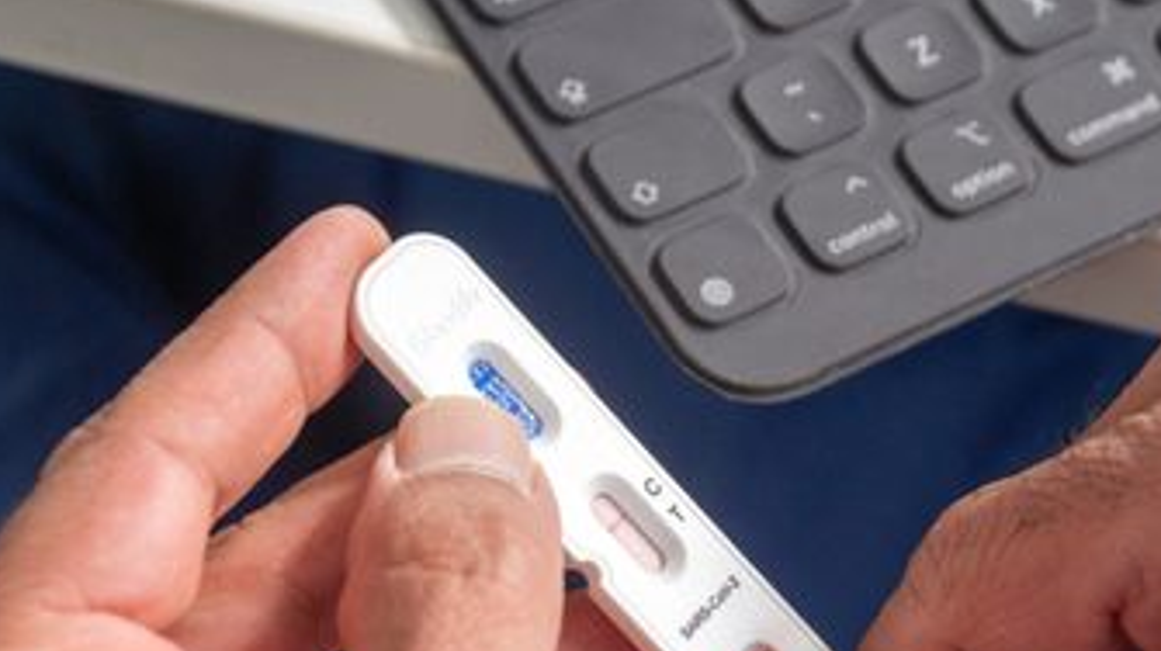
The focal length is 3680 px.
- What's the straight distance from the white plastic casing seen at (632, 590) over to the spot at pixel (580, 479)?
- 13 mm
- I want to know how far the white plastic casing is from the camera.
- 394 mm
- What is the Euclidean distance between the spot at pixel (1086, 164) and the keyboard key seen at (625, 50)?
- 52 mm
